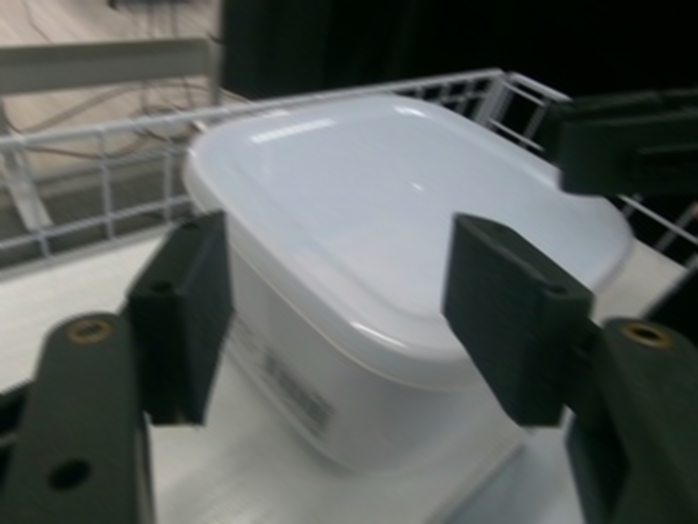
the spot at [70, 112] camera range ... 1.76 m
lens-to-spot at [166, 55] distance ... 1.45 m
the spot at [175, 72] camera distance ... 1.50 m
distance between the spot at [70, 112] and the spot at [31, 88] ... 0.45 m
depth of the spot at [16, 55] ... 1.26 m
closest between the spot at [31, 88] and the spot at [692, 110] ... the spot at [692, 110]
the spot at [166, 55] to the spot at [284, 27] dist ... 0.39 m
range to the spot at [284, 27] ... 1.39 m
